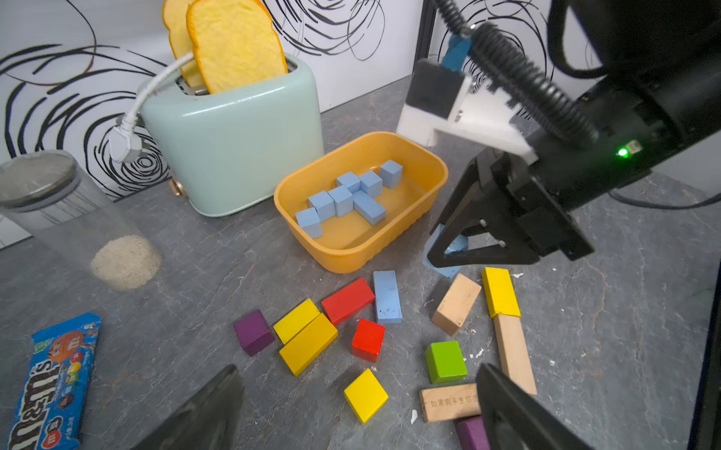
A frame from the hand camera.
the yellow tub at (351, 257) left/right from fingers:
0.3 in left
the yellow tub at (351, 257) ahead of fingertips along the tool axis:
7.3 in
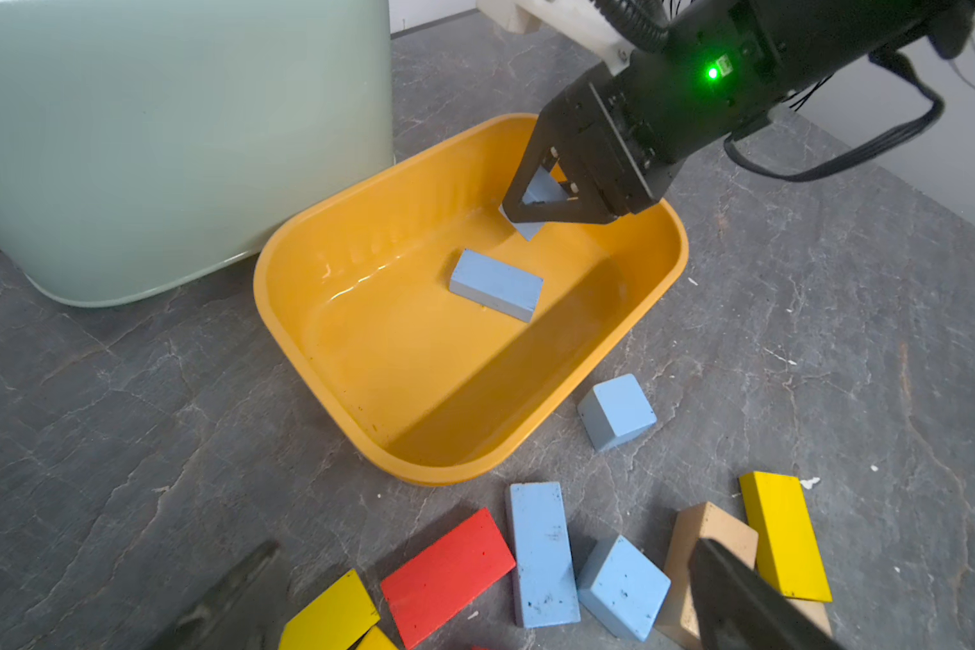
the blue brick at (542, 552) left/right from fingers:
1.1 in right
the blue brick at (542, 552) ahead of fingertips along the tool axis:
3.1 in
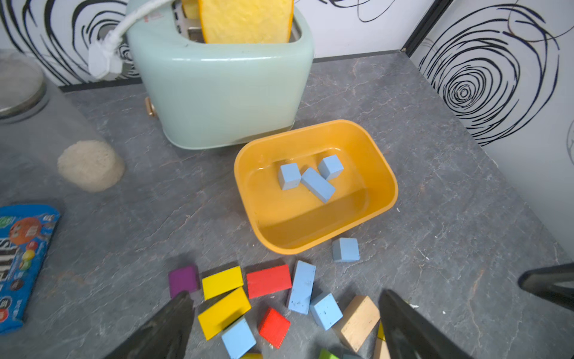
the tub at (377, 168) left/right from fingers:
6.3 in right
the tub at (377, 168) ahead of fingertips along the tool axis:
10.3 in
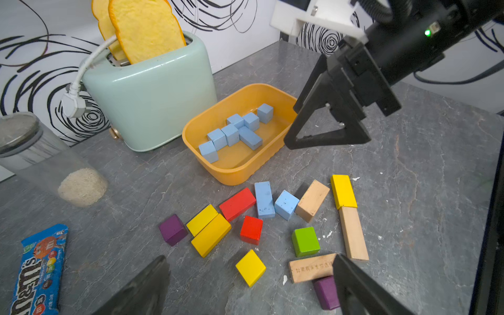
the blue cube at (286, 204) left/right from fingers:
2.3 in right
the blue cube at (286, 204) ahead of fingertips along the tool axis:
6.4 in
